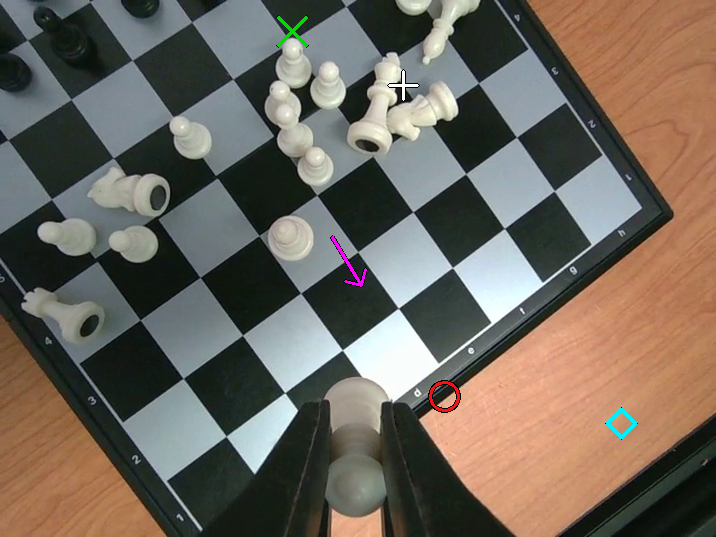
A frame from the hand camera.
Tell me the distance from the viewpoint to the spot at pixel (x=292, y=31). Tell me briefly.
199 millimeters from the camera.
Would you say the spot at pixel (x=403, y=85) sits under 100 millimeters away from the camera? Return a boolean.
false
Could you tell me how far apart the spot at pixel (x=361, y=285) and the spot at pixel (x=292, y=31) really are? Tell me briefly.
It comes to 120 millimeters.
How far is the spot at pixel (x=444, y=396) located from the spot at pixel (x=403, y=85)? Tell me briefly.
The distance is about 145 millimeters.
